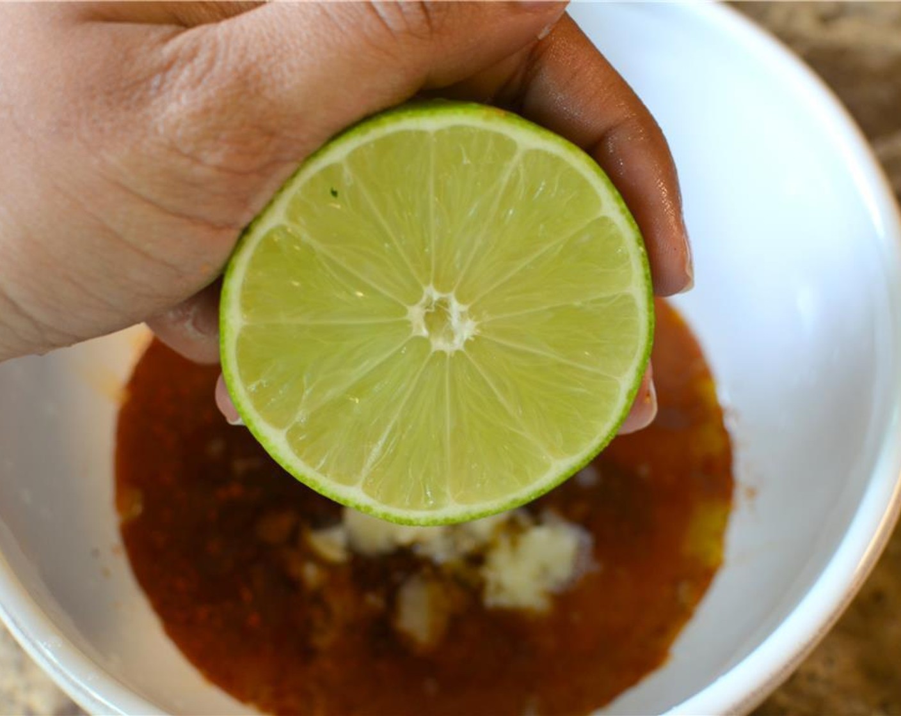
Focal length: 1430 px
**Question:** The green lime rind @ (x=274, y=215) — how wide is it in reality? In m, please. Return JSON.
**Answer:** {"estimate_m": 0.051}

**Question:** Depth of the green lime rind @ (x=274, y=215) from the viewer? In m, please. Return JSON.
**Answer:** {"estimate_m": 0.168}

